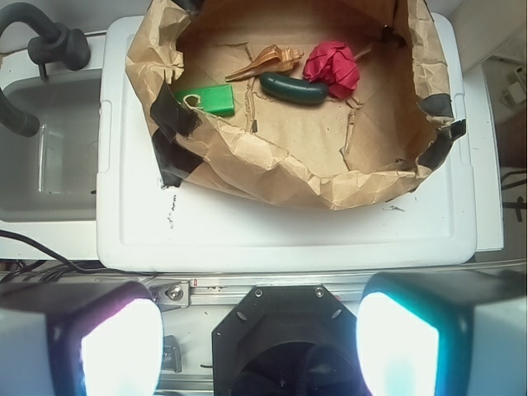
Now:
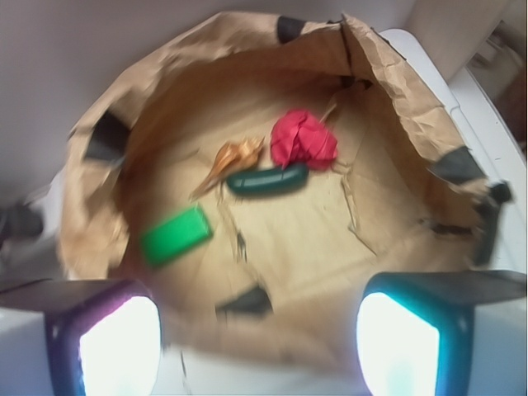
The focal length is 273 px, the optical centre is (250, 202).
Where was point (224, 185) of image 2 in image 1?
[257, 79]
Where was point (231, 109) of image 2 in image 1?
[286, 21]
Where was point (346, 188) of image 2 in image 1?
[350, 119]
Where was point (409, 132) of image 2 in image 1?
[415, 73]
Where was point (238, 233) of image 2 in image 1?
[254, 120]
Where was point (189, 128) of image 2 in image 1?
[246, 22]
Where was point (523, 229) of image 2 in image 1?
[472, 207]
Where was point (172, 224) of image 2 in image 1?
[205, 93]
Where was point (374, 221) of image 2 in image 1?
[361, 152]
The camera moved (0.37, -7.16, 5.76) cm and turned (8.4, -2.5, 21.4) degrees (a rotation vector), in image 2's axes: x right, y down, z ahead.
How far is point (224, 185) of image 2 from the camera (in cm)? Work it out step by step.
Match in image 1: (257, 79)
Lens distortion: small
With the camera's turn undone = (257, 79) rotated by (-8.4, 2.5, -21.4) degrees = (232, 127)
Parallax in y = 127 - 185 = -58 px
Pixels from centre = 127 - 202 = -75 px
Depth = (focal length * move down - pixels from centre * move ahead) / parallax = (273 * (-7.16) - (-75) * 5.76) / (-58) = (-1954.68 - (-432)) / (-58) = -1522.68 / (-58) = 26.3 cm
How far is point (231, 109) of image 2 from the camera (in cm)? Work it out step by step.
Match in image 1: (286, 21)
Lens distortion: too large to triangulate
Depth by eye ~ 26.9 cm
